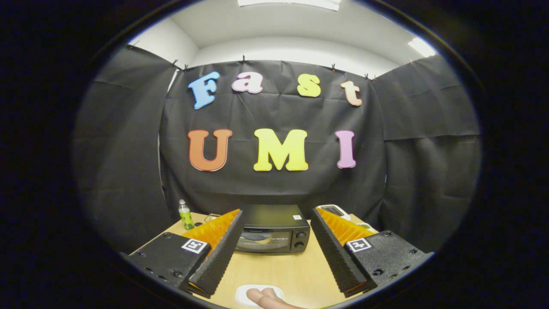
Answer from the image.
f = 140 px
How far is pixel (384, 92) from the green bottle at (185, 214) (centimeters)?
About 178.2 centimeters apart.
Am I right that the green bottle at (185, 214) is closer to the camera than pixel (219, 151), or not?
yep
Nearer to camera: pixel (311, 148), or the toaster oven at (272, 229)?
The toaster oven at (272, 229), I think.
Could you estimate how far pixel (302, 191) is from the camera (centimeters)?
The depth is 85.0 centimeters.
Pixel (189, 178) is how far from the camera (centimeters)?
Around 80.6 centimeters.
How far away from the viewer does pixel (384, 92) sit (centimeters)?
Somewhere near 84.8 centimeters.
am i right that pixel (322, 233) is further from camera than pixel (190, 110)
nope
